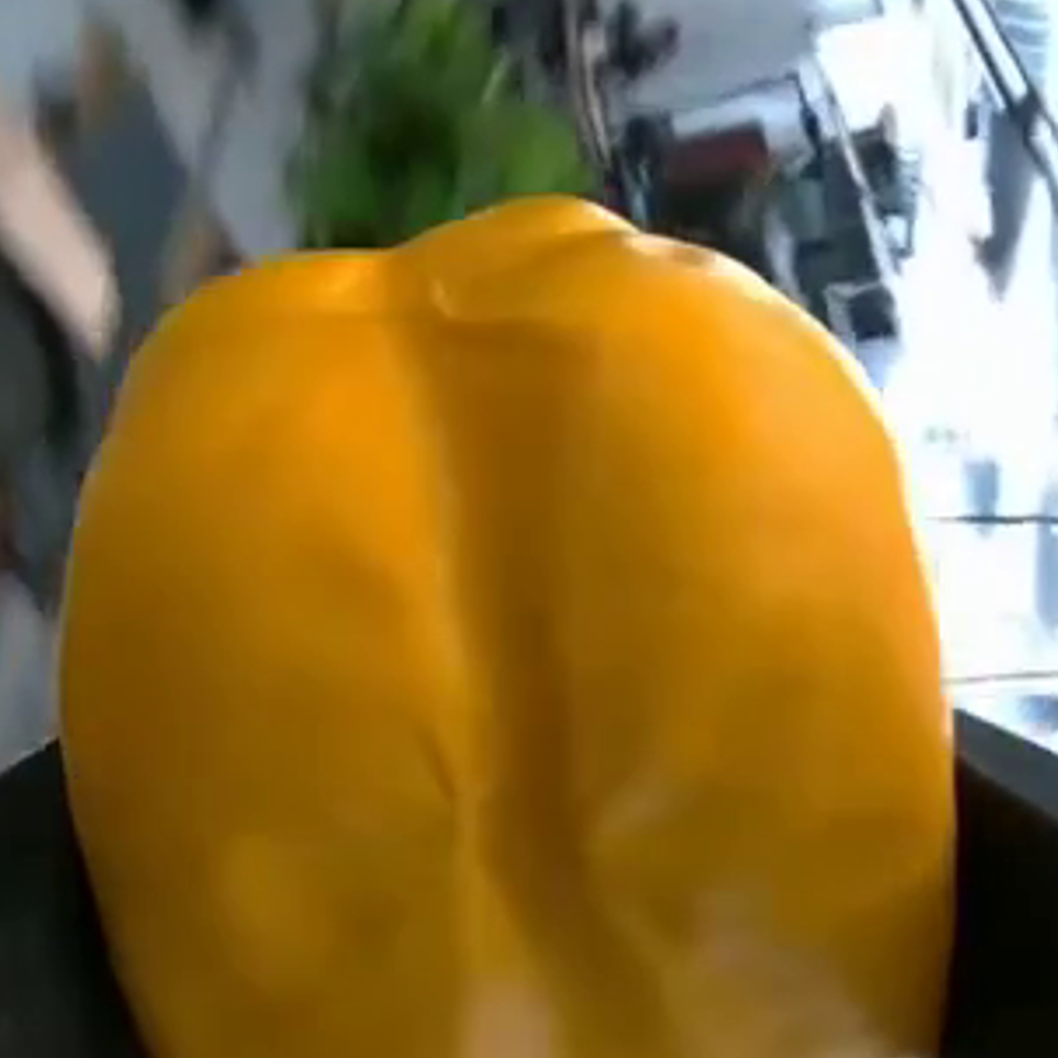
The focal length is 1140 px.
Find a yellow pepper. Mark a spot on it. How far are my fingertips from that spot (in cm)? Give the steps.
Where the fingertips would meet: at (542, 713), depth ≈ 10.9 cm
Yellow pepper: at (511, 717), depth ≈ 7.0 cm
Ahead = object depth - fingertip depth = 7.0 - 10.9 = -3.9 cm
Right of the fingertips ≈ -0.6 cm
Down from the fingertips ≈ -0.6 cm
Straight-line distance = sqrt(ahead^2 + right^2 + down^2) = sqrt((-3.9)^2 + (-0.6)^2 + (-0.6)^2) = 4.0 cm
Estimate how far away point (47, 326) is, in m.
0.654
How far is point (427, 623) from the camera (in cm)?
6.9
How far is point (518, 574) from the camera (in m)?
0.070
